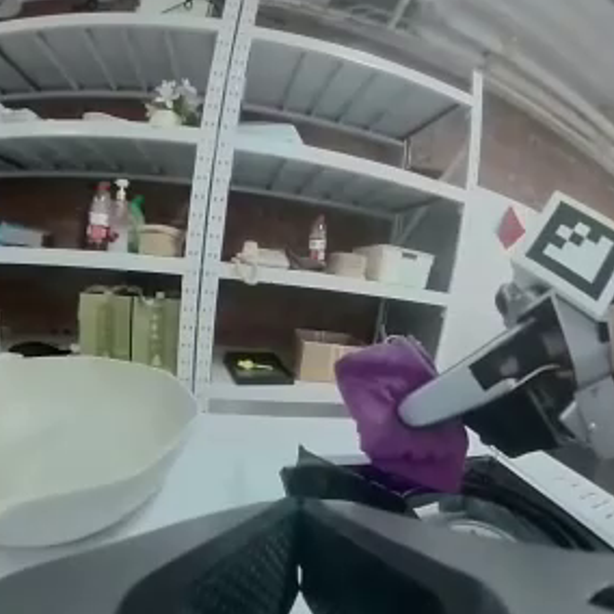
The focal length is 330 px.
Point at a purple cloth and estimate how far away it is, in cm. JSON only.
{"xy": [381, 375], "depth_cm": 23.3}
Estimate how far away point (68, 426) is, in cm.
37.6
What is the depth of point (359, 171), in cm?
105.9
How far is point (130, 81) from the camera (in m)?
1.192
